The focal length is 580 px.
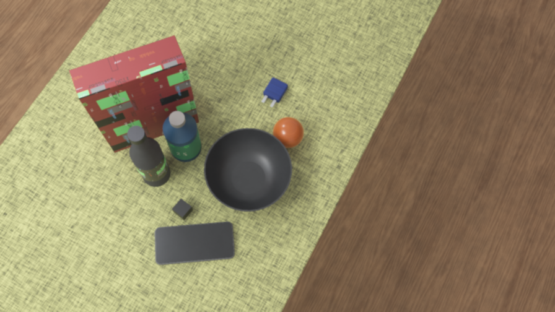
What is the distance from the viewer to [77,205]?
3.943 ft

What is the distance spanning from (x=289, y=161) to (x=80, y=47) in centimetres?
56.1

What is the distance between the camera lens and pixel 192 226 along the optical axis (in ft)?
3.90

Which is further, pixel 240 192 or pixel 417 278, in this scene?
pixel 417 278

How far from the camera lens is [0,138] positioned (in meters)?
2.09

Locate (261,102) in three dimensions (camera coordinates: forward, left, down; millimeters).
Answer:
(1289, 35, -120)

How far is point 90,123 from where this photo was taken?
4.147 feet

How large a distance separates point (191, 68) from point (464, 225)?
1.22 metres

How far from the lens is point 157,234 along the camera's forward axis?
3.871 feet

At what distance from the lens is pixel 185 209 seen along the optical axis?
1.18m

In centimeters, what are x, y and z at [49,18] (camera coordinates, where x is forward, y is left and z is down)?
(226.3, 89.3, -53.8)

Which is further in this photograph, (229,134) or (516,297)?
(516,297)

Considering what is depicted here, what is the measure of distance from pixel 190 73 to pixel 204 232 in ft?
1.22

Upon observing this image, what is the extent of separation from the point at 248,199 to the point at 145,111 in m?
0.28

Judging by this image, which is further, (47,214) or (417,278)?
(417,278)

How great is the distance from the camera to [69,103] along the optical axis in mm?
1278

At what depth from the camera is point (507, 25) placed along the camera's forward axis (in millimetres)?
2338

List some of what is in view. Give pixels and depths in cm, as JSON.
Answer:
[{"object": "bottle", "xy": [182, 136], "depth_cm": 112.9}, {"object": "plug", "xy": [274, 91], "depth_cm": 128.8}, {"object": "ball", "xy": [288, 132], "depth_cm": 120.7}, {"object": "cube", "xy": [182, 209], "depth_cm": 117.9}]
